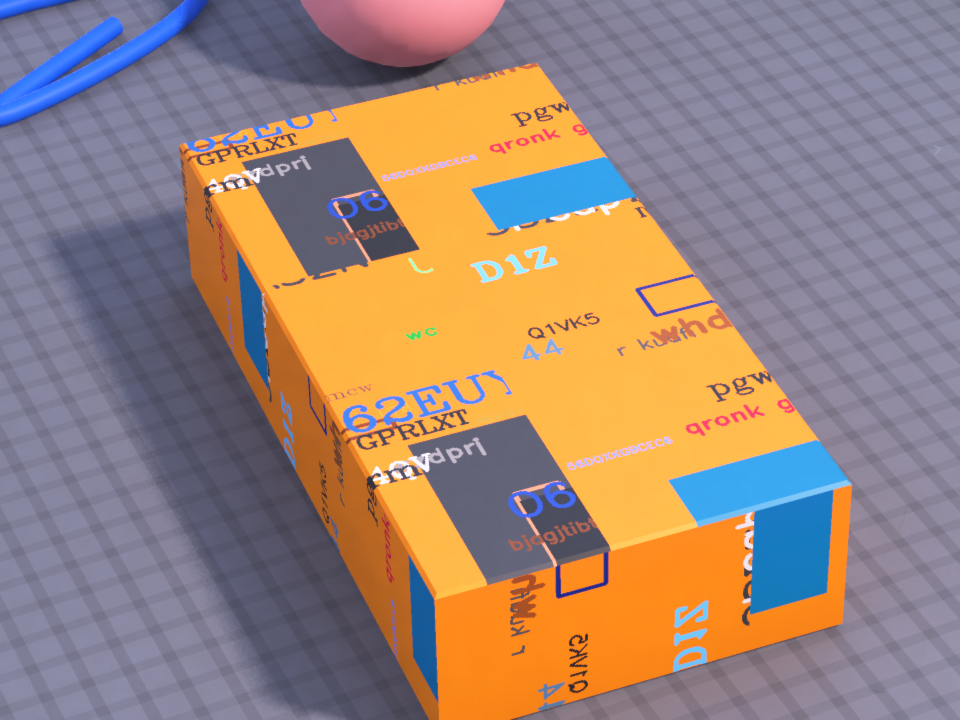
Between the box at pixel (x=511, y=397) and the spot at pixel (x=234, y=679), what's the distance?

~0.080 m

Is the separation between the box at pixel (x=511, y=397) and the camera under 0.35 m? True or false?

false

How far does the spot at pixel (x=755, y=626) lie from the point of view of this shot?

~0.636 m

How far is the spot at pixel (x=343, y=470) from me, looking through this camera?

~0.644 m

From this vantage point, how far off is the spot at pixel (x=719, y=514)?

~0.615 m

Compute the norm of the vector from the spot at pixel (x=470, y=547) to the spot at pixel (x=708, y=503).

~0.048 m

